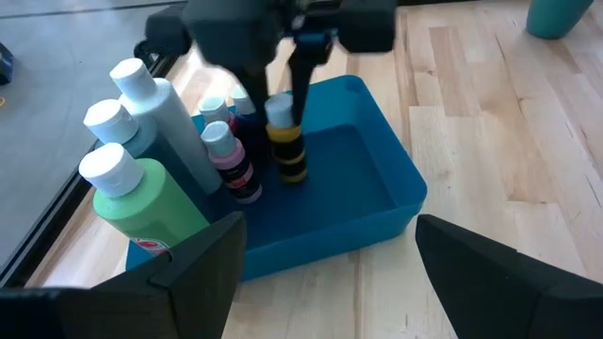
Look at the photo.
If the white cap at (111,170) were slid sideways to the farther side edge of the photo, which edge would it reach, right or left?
right
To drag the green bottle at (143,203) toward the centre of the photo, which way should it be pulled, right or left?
right
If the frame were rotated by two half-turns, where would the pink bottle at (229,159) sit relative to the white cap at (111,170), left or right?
right
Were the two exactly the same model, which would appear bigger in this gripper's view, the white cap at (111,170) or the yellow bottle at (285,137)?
the white cap
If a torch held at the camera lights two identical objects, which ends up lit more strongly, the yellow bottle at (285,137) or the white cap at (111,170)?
the white cap
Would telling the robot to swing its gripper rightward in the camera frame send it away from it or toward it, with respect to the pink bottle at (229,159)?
away from it
